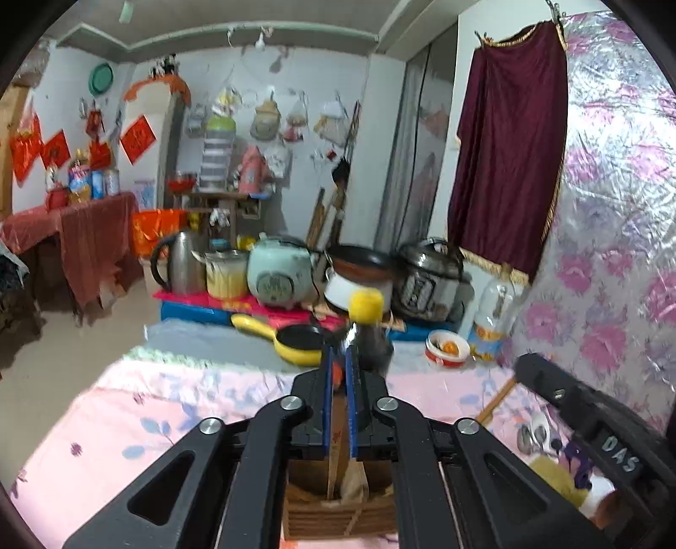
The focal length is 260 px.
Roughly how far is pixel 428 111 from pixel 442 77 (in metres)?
0.456

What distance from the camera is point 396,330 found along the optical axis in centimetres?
83.2

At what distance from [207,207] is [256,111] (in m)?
0.940

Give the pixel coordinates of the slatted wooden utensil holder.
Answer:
(338, 513)

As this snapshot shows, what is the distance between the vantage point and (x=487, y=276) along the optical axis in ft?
2.643

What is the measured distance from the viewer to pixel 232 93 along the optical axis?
167.5 cm

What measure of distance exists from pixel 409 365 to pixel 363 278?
0.302 meters

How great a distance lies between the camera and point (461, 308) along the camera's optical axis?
35.76 inches

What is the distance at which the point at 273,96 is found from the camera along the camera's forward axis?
174.9cm

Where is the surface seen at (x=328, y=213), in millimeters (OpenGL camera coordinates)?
(-91, 643, -2190)

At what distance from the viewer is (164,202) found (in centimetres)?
179.4

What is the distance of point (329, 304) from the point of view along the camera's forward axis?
2.792 ft

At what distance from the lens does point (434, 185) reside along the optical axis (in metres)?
2.086

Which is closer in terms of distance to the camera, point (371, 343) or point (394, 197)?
point (371, 343)

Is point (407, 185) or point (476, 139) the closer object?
point (476, 139)

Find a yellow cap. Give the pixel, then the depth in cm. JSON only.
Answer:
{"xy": [366, 307], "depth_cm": 25.1}

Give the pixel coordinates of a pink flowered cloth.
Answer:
(126,422)

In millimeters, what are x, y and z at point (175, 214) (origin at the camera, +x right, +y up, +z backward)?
(-1132, 508, -1488)

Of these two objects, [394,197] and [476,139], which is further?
[394,197]

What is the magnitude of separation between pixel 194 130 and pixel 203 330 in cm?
208.5

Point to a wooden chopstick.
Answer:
(334, 460)
